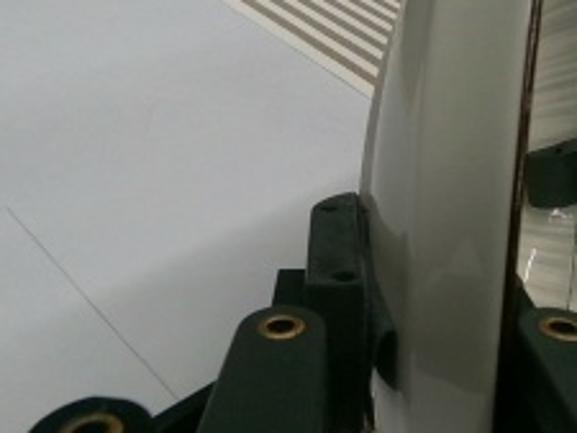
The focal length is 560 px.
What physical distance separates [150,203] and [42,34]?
16.5 centimetres

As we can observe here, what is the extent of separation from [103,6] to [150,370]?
0.946 ft

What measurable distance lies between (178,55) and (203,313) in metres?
0.202

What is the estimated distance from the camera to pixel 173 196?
26.3cm

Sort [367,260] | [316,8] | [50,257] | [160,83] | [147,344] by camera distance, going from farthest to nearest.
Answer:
1. [316,8]
2. [160,83]
3. [50,257]
4. [147,344]
5. [367,260]

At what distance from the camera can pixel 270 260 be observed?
24.3 cm

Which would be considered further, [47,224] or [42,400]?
[47,224]

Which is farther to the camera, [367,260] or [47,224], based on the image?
[47,224]

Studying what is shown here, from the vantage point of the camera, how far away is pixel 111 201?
0.834 feet

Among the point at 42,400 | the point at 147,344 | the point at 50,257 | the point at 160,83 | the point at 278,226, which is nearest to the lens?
the point at 42,400

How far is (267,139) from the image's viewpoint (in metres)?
0.308

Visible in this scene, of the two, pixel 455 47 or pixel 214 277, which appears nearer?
pixel 455 47

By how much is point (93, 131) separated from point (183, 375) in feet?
0.484

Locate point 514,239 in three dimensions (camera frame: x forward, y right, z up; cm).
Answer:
(6.7, 2.8, -0.3)

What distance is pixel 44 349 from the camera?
0.645 ft

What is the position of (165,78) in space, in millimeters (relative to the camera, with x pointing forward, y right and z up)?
(336, -72, 82)

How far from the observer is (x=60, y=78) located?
0.320m

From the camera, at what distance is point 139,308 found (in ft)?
0.705

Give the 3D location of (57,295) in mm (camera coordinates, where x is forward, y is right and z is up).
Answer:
(213, -85, -29)

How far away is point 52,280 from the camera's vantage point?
0.218 m

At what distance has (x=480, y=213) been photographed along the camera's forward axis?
66 millimetres

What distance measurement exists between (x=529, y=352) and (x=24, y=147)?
26.1 cm

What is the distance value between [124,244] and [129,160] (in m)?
0.056
